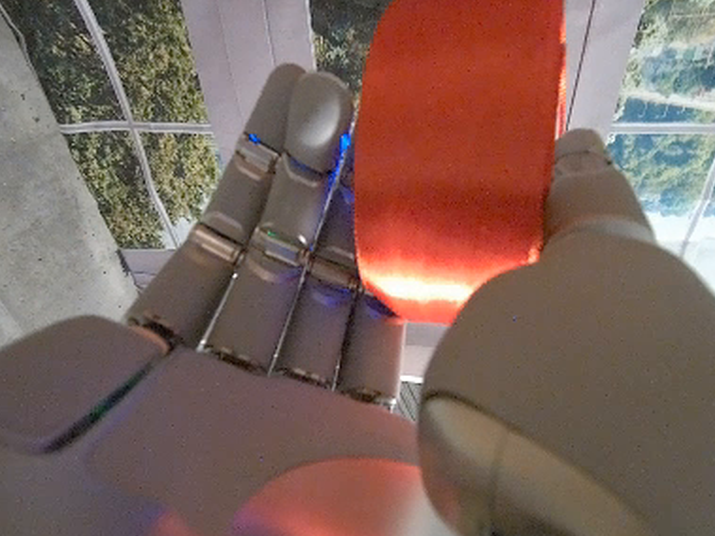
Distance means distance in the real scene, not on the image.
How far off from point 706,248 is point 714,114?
156 millimetres

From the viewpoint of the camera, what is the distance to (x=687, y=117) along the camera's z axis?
44.4 centimetres

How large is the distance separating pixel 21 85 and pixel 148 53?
0.275 meters

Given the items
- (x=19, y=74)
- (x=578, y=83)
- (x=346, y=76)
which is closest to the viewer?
(x=578, y=83)

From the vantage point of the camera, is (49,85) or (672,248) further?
(49,85)

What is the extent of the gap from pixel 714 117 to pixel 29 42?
2.667 ft

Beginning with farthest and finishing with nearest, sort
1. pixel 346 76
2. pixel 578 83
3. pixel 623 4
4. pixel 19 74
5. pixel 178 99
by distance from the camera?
pixel 19 74, pixel 178 99, pixel 346 76, pixel 578 83, pixel 623 4

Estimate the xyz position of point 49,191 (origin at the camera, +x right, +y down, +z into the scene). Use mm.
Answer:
(-509, -116, 703)

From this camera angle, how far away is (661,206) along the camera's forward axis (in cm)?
49.7

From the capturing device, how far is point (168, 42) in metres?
0.520

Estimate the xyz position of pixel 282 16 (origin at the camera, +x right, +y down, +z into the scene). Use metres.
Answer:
(-0.084, -0.260, 0.476)

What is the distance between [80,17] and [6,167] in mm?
260

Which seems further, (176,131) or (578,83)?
(176,131)

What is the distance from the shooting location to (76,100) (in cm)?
58.8

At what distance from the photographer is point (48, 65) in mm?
558

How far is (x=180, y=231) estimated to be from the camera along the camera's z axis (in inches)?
26.99

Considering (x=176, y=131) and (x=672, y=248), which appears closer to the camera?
(x=672, y=248)

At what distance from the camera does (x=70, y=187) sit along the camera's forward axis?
73.9cm

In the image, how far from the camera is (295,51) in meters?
0.493

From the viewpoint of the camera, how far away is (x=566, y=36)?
430 millimetres

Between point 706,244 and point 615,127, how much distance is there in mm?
188

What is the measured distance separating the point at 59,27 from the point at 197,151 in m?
0.200

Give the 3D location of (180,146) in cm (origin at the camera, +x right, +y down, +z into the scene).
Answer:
(-24.9, -15.7, 59.5)
